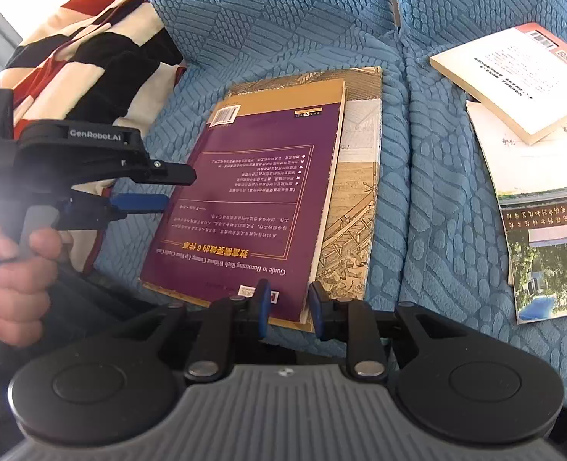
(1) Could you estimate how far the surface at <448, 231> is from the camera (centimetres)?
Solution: roughly 15.8cm
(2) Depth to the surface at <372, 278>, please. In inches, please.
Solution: roughly 6.5in
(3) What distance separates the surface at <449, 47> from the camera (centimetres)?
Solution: roughly 23.0cm
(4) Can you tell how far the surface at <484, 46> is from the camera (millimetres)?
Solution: roughly 193mm
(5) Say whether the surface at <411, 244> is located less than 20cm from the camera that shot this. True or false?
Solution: true
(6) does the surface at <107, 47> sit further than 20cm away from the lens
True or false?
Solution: true
